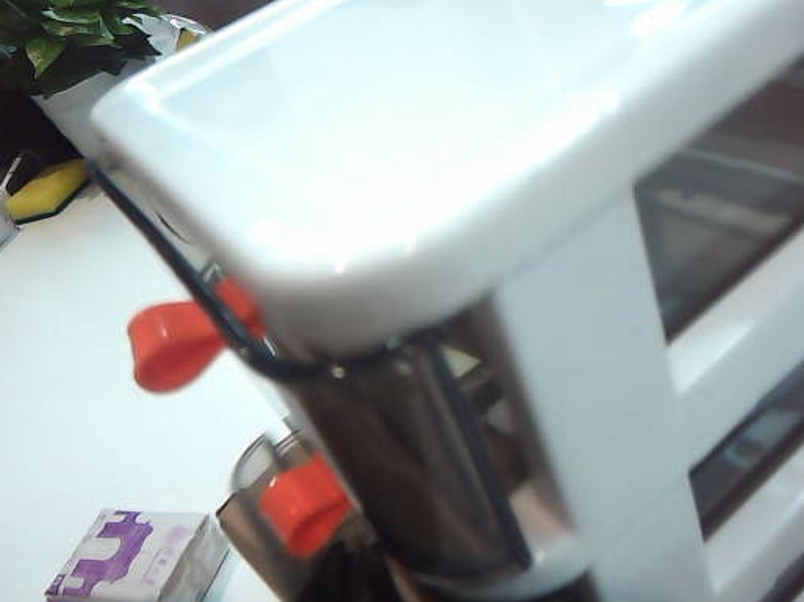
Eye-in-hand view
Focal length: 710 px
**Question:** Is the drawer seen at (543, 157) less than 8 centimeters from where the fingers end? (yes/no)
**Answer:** yes

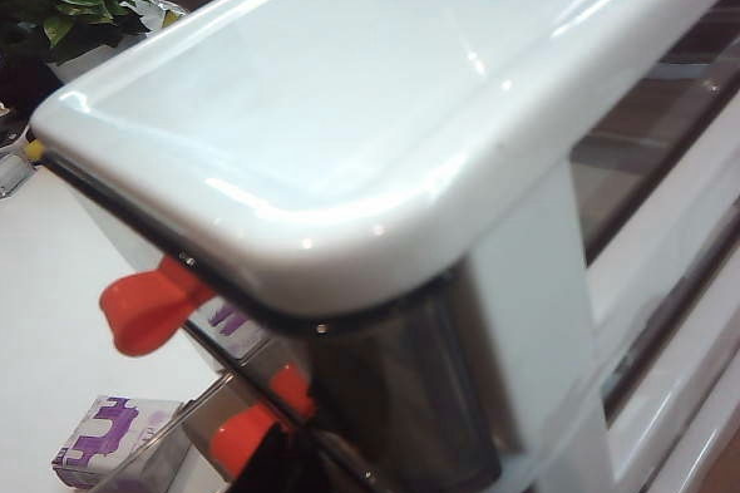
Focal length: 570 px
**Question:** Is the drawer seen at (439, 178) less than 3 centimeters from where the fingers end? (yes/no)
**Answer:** no

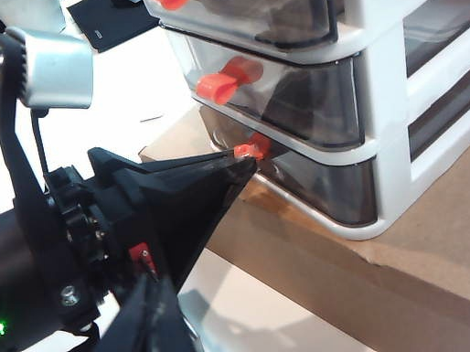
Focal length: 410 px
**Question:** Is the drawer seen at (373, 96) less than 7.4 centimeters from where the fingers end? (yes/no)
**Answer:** no

